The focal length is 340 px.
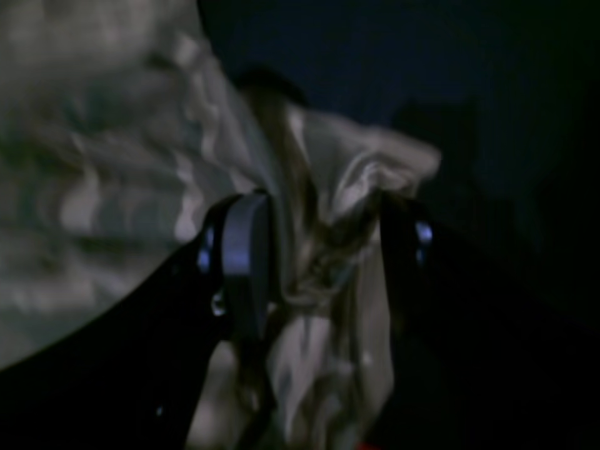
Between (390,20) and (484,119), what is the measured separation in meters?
0.065

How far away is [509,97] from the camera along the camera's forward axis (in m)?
0.157

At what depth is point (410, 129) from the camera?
16.2cm

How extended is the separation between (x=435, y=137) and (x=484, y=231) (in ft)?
0.170

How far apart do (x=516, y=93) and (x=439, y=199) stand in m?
0.062

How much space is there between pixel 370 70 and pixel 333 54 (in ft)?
0.063

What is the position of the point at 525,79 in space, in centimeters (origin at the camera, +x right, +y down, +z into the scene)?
(10.7, -6.9, 15.5)

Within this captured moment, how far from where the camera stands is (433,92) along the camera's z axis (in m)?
0.160

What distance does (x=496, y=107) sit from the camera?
0.517ft

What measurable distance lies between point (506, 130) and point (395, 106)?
55 millimetres

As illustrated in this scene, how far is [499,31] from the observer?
0.508 ft

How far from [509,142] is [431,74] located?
5.0 cm

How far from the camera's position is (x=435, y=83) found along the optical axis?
0.522 feet

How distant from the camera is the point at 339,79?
0.161 m

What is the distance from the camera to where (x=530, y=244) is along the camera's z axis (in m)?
0.161

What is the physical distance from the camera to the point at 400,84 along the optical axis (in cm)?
16.1

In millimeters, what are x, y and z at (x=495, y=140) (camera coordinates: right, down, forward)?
(95, -40, 159)

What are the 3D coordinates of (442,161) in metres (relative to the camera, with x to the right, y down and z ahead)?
(0.069, -0.031, 0.161)
